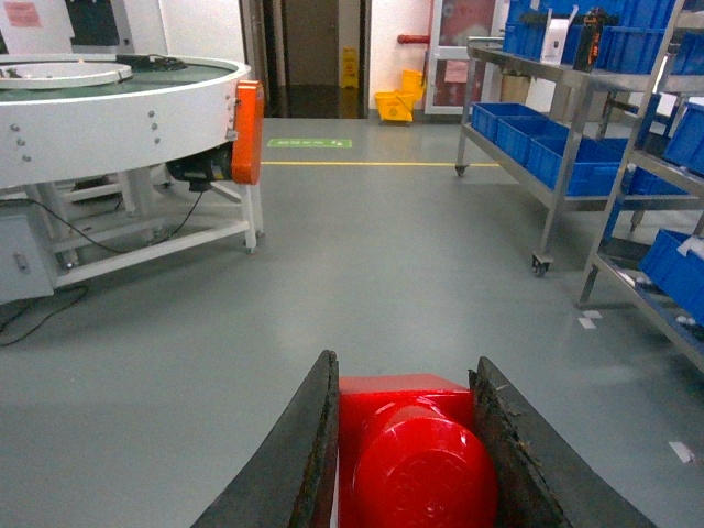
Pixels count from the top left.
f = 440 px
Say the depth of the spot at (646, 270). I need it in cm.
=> Estimated at 164 cm.
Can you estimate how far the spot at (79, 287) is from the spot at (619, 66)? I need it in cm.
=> About 257 cm apart.
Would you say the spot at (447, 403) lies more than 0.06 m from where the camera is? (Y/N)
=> Y
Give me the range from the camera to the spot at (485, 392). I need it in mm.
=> 84 mm from the camera.
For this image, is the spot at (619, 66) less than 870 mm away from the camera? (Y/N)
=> N
